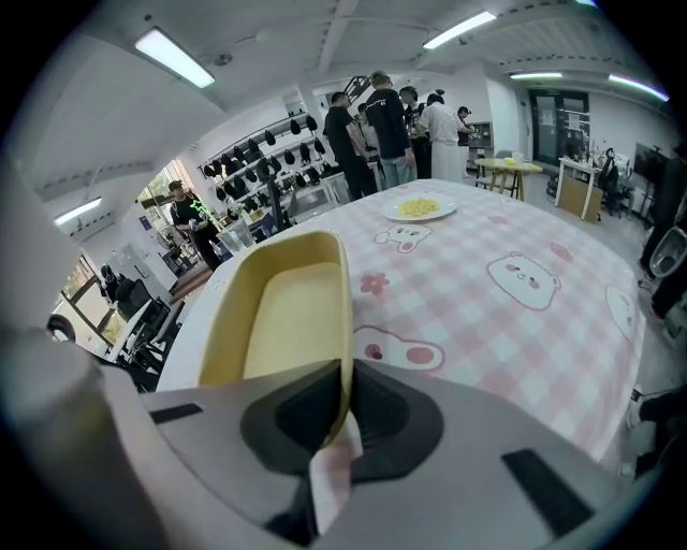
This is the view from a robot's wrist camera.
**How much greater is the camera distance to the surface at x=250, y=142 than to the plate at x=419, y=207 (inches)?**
Around 63 inches, I think.

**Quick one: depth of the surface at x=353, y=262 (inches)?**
10 inches or so.

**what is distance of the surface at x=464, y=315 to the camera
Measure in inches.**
Its depth is about 5 inches.

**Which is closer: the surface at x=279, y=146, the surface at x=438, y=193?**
The surface at x=438, y=193 is closer to the camera.

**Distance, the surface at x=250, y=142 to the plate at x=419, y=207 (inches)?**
The distance is about 122 inches.

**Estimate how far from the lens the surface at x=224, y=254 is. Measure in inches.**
It's roughly 70 inches from the lens.

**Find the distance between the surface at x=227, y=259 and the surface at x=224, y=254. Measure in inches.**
Somewhere around 3 inches.

